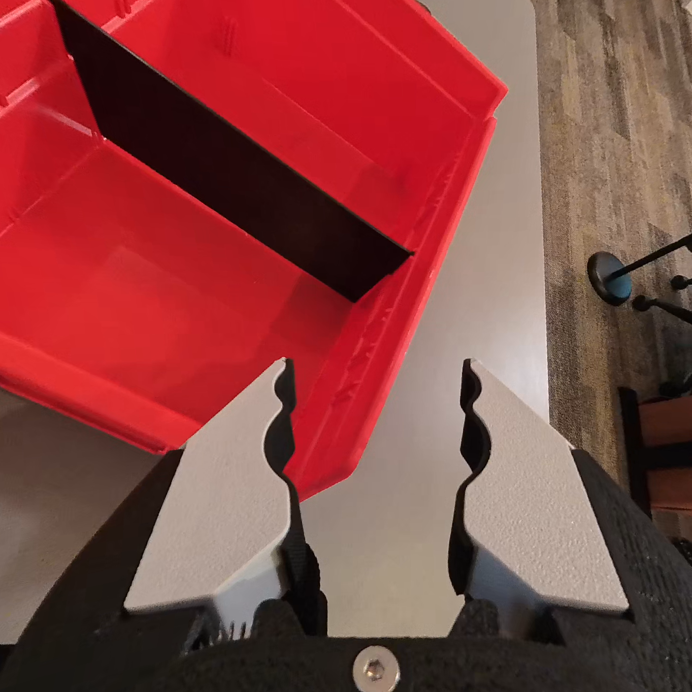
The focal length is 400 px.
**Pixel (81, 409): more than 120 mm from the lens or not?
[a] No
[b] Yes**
[b]

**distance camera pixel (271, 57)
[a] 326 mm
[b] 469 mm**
[a]

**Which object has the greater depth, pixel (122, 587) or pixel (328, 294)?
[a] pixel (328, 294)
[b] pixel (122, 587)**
[a]

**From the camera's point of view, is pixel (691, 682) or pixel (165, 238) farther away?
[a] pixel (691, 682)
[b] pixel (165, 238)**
[b]

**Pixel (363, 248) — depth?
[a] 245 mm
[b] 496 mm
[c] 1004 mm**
[a]

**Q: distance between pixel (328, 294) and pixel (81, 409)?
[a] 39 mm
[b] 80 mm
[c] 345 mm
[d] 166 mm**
[d]

